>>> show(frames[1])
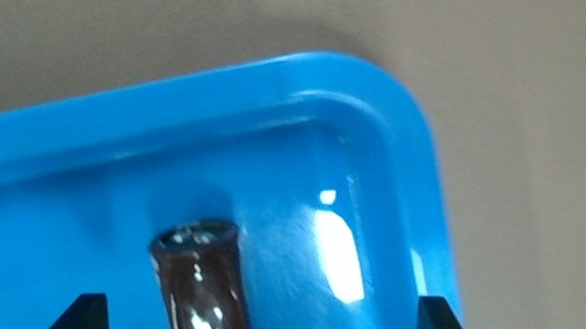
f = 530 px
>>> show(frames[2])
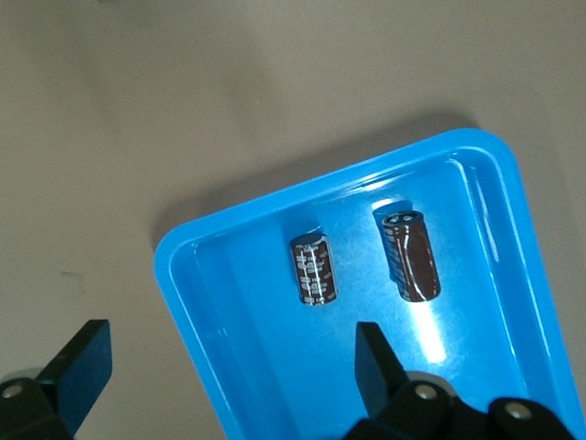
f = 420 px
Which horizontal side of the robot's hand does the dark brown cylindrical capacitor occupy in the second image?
right
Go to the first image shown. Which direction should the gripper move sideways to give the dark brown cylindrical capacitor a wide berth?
right
